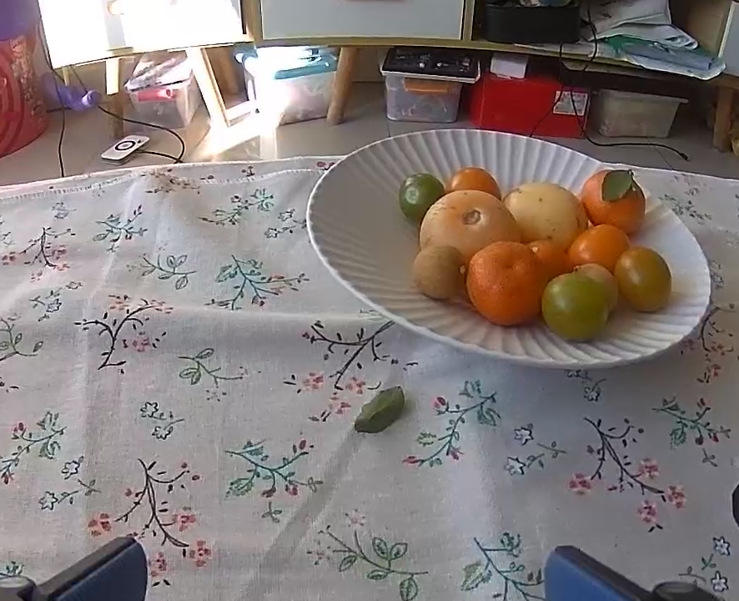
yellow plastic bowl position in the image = not found
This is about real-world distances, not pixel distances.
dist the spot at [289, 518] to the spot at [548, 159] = 274 millimeters
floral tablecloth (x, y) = [31, 351]
